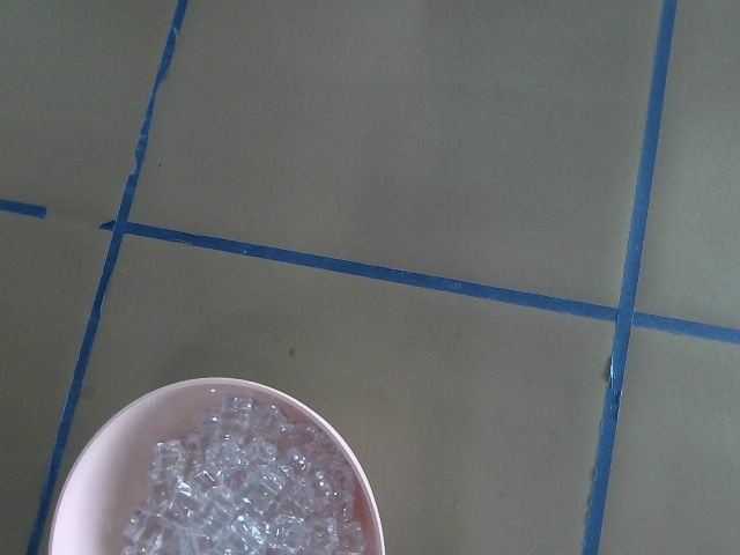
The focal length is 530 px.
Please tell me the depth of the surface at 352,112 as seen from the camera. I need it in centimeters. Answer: It's roughly 43.8 cm from the lens.
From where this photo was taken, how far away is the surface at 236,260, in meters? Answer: Estimated at 0.433 m.
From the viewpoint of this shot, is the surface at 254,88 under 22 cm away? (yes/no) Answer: no
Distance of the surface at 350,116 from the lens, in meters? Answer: 0.438 m or so.
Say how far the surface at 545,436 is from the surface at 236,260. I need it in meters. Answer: Somewhere around 0.270 m.
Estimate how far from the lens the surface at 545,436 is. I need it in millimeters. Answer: Approximately 380 mm.
